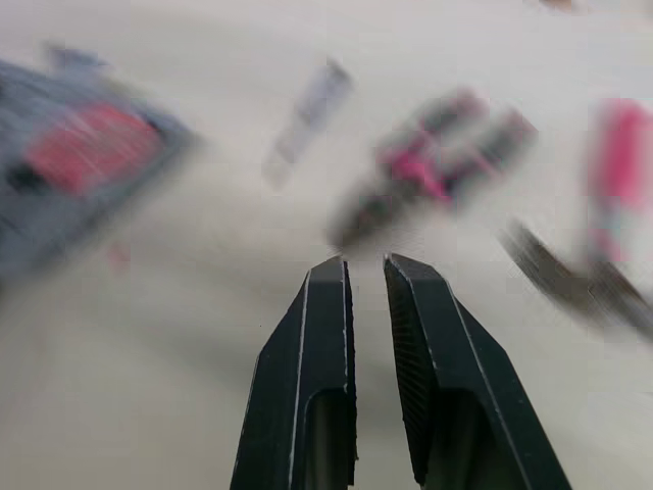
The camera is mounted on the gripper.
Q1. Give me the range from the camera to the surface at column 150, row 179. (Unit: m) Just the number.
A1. 0.203

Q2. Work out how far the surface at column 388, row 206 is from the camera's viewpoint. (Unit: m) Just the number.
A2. 0.199

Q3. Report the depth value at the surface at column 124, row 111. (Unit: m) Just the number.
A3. 0.242

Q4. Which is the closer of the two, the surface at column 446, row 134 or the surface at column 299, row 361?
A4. surface at column 299, row 361

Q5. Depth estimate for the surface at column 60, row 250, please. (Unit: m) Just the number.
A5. 0.174

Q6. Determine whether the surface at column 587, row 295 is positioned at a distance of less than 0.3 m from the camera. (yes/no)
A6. yes

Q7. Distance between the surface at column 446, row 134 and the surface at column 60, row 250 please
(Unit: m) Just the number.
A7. 0.214

